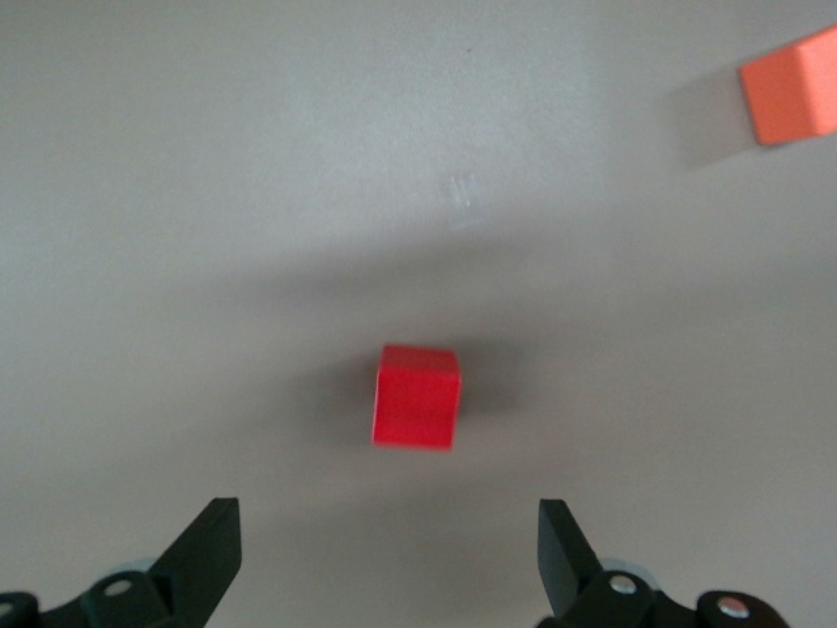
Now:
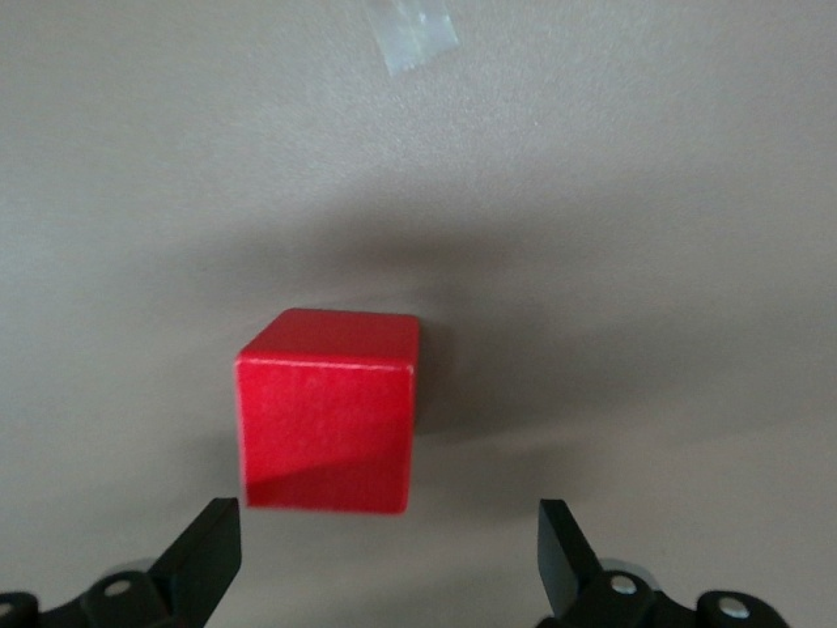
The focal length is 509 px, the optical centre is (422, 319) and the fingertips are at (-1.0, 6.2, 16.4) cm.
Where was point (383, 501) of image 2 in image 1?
[440, 443]
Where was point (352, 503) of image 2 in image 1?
[426, 443]
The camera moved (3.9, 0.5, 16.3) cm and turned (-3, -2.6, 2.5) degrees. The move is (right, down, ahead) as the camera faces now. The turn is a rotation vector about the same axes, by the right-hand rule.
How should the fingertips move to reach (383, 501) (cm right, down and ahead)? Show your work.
Same point in image 1: (440, 443)
Lens distortion: small
Corrected for the turn = (440, 443) rotated by (3, 2.6, -2.5) degrees = (468, 414)
Parallax in y = 414 - 501 = -87 px
Pixels from centre = 414 - 319 = 95 px
Depth = (focal length * move down - pixels from centre * move ahead) / parallax = (509 * 0.5 - 95 * 16.3) / (-87) = (254.5 - 1548.5) / (-87) = -1294 / (-87) = 14.9 cm
Right of the camera = (x - centre x) * depth / focal length = (383 - 422) * 14.9 / 509 = -1.1 cm
Down from the camera = (y - centre y) * depth / focal length = (501 - 319) * 14.9 / 509 = 5.3 cm
From the fingertips = (right, down, depth) - fingertips = (-1.1, 5.3, 14.9) - (-1.0, 6.2, 16.4) = (-0.1, -0.9, -1.5) cm
Between the fingers? yes
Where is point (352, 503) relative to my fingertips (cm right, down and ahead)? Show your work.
Same point in image 1: (426, 443)
Lens distortion: small
Corrected for the turn = (426, 443) rotated by (3, 2.6, -2.5) degrees = (454, 414)
Parallax in x = 454 - 352 = 102 px
Pixels from centre = 454 - 422 = 32 px
Depth = (focal length * move right - pixels from centre * move ahead) / parallax = (509 * 3.9 - 32 * 16.3) / 102 = (1985.1 - 521.6) / 102 = 1463.5 / 102 = 14.3 cm
Right of the camera = (x - centre x) * depth / focal length = (352 - 422) * 14.3 / 509 = -2.0 cm
Down from the camera = (y - centre y) * depth / focal length = (503 - 319) * 14.3 / 509 = 5.2 cm
From the fingertips = (right, down, depth) - fingertips = (-2.0, 5.2, 14.3) - (-1.0, 6.2, 16.4) = (-1.0, -1.0, -2.1) cm
Between the fingers? maybe
